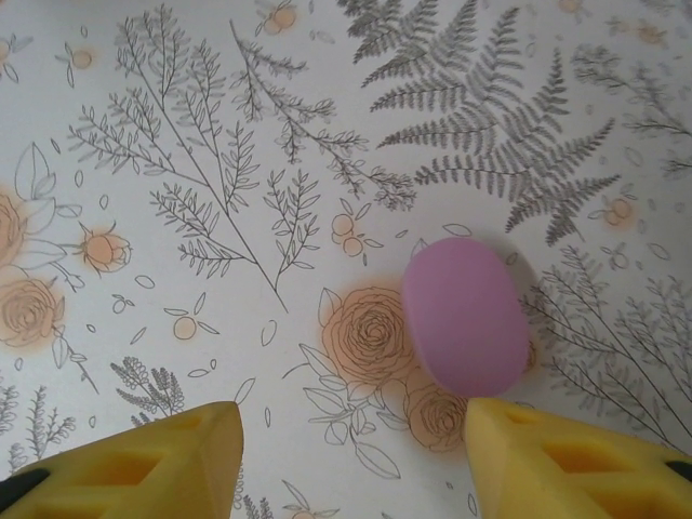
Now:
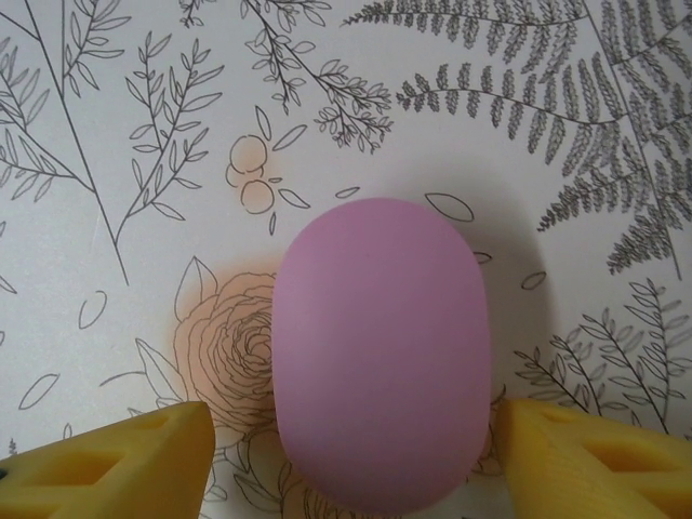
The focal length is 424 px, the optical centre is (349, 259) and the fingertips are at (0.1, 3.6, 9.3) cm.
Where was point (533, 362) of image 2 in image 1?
[525, 303]
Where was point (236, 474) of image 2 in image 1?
[377, 411]
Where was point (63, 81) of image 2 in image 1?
[226, 206]
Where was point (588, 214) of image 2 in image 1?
[528, 219]
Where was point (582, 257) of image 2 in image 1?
[532, 241]
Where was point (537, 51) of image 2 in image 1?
[479, 143]
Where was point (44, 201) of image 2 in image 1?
[227, 275]
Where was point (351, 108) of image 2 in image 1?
[392, 189]
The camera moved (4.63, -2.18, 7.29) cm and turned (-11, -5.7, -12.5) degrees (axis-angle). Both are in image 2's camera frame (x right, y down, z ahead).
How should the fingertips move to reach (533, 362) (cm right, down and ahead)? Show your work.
Same point in image 1: (525, 303)
Lens distortion: small
Corrected for the turn = (525, 303) rotated by (11, 5.7, 12.5) degrees = (569, 265)
Disparity in y = 265 - 362 = -97 px
Pixels from centre = 265 - 259 = 6 px
Depth = (focal length × move down - pixels from centre × move ahead) / disparity = (424 × (-2.18) - 6 × 7.29) / (-97) = (-924.32 - 43.74) / (-97) = -968.06 / (-97) = 10.0 cm
Right of the camera = (x - centre x) × depth / focal length = (533 - 349) × 10.0 / 424 = 4.3 cm
Down from the camera = (y - centre y) × depth / focal length = (362 - 259) × 10.0 / 424 = 2.4 cm
From the fingertips = (right, down, depth) - fingertips = (4.3, 2.4, 10.0) - (0.1, 3.6, 9.3) = (4.2, -1.2, 0.7) cm
Would closing now pinch that exact spot? maybe
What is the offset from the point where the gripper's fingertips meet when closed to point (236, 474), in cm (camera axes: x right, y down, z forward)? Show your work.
Same point in image 1: (377, 411)
Lens distortion: small
Corrected for the turn = (377, 411) rotated by (11, 5.7, 12.5) degrees = (393, 332)
Disparity in x = 393 - 236 = 157 px
Pixels from centre = 393 - 349 = 44 px
Depth = (focal length × move right - pixels from centre × move ahead) / disparity = (424 × 4.63 - 44 × 7.29) / 157 = (1963.12 - 320.76) / 157 = 1642.36 / 157 = 10.5 cm
Right of the camera = (x - centre x) × depth / focal length = (236 - 349) × 10.5 / 424 = -2.8 cm
Down from the camera = (y - centre y) × depth / focal length = (474 - 259) × 10.5 / 424 = 5.3 cm
From the fingertips = (right, down, depth) - fingertips = (-2.8, 5.3, 10.5) - (0.1, 3.6, 9.3) = (-2.9, 1.7, 1.2) cm
Would closing now pinch that exact spot? no
